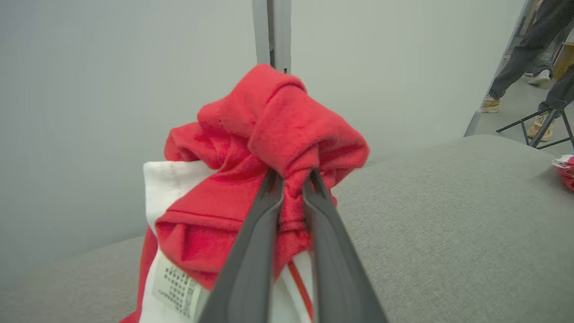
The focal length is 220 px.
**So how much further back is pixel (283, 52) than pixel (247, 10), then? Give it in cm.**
7.0 centimeters

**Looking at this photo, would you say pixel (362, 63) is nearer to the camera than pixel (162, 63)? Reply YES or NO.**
NO

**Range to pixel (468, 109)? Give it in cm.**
87.9 centimeters

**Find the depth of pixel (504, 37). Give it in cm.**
74.7 centimeters

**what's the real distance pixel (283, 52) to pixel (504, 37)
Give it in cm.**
86.5 centimeters

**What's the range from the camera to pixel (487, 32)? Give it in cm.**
70.0 centimeters

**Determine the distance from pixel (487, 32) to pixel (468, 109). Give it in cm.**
29.5 centimeters

